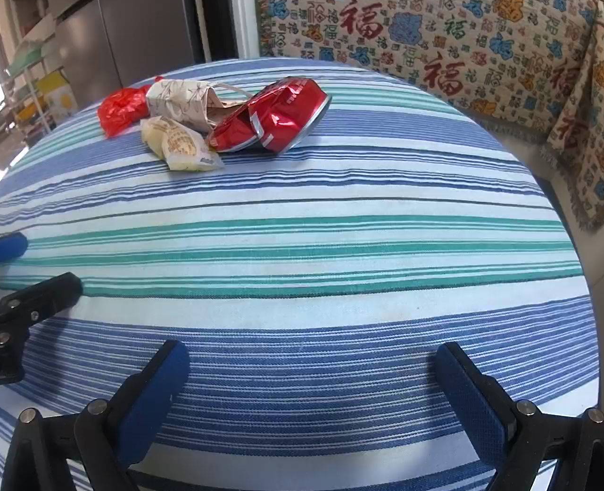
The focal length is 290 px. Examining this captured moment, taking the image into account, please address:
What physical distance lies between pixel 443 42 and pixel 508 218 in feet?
2.22

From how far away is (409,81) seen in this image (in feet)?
2.20

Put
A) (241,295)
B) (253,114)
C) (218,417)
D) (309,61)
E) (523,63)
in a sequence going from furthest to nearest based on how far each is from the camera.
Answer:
(523,63)
(309,61)
(253,114)
(241,295)
(218,417)

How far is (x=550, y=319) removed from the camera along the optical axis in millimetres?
110

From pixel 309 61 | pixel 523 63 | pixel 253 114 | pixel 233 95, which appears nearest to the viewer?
pixel 253 114

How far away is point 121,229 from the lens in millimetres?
153

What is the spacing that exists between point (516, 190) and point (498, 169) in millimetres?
25

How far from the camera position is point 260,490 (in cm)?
7.6

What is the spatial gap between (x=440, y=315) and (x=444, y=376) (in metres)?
0.03

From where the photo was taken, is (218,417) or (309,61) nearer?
(218,417)

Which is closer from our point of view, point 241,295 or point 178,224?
point 241,295

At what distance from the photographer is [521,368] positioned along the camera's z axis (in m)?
0.10

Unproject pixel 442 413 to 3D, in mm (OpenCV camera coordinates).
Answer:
(55, 65, 91)

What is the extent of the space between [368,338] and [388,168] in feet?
0.38

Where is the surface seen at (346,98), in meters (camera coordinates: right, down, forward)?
(0.042, -0.143, 0.256)

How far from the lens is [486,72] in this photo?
55.9cm

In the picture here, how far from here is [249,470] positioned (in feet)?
0.27

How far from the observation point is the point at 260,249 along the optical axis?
0.14 m

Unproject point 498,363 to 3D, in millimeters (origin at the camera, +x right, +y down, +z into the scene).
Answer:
(87, 51, 100)

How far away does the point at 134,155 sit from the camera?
20.6 centimetres

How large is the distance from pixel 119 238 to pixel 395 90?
298mm

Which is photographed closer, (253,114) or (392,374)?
(392,374)

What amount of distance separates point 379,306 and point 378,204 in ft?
0.21
